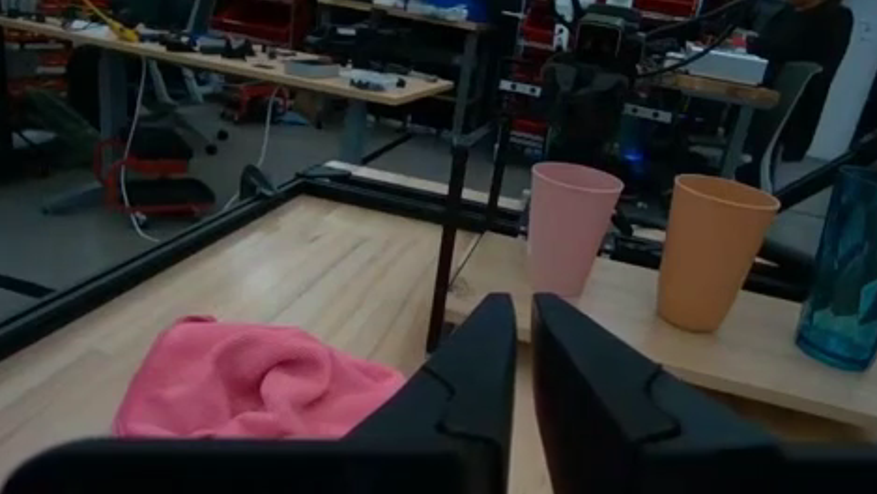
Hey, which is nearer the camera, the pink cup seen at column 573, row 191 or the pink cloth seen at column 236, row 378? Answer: the pink cloth
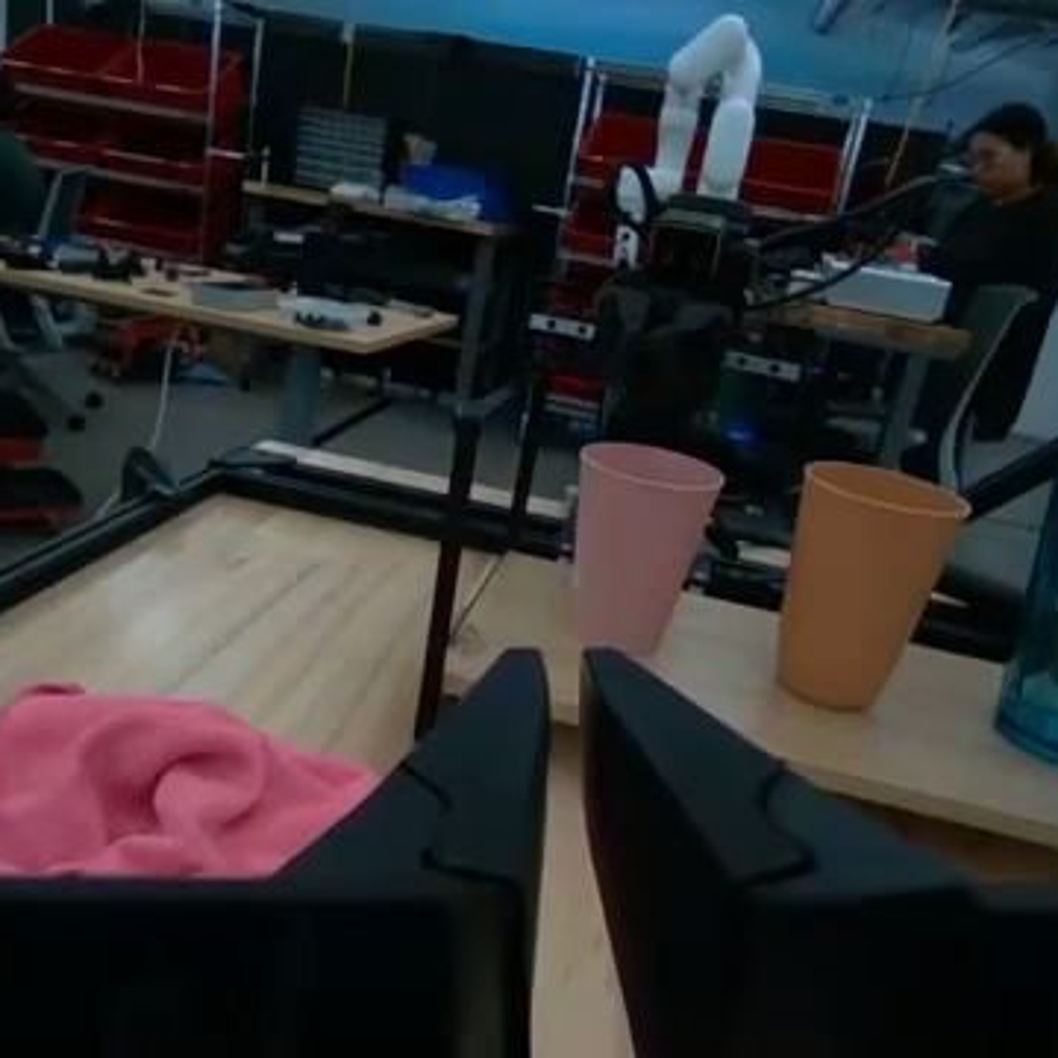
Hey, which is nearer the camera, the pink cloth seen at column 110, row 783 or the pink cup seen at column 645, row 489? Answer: the pink cloth
